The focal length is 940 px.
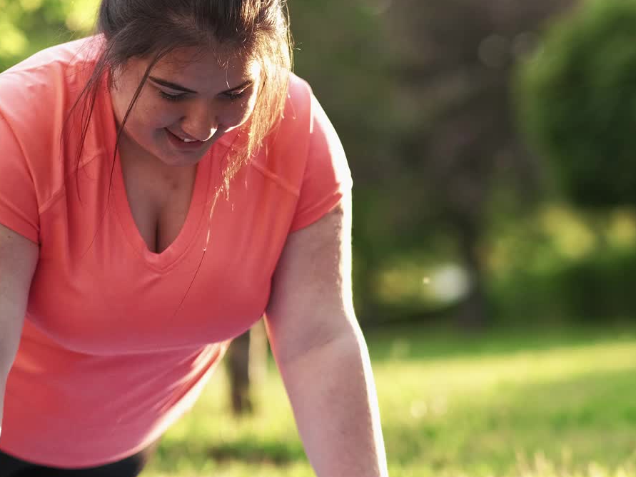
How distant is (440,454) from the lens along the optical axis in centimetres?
554

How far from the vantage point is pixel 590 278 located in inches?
886

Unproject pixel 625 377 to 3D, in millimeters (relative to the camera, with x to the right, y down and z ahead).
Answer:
(3130, 1413, 9649)

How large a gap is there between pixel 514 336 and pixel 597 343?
494 centimetres

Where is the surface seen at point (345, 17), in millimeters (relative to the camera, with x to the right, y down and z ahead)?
(693, -5512, 23536)

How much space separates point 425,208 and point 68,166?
74.8 feet

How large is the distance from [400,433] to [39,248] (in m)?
5.00

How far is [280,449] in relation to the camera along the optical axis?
19.2ft

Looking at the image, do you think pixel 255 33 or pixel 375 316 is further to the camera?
pixel 375 316

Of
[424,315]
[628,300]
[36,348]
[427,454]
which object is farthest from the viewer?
[424,315]

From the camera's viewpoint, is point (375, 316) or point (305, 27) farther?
point (375, 316)

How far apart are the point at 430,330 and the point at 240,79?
2669cm

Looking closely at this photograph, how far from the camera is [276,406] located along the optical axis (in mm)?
8419

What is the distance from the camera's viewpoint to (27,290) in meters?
1.75

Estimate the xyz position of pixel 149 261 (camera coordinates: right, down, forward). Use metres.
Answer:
(-0.32, 0.04, 1.81)

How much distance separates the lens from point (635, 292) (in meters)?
21.4

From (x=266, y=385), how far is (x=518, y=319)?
48.0 ft

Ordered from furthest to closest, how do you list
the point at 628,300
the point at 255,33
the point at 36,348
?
1. the point at 628,300
2. the point at 36,348
3. the point at 255,33

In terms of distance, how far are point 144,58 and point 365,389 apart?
0.85 m

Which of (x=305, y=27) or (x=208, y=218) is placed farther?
(x=305, y=27)

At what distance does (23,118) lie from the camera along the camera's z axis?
5.59 ft

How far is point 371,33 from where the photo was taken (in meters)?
23.8

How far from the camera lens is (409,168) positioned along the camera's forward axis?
24185mm
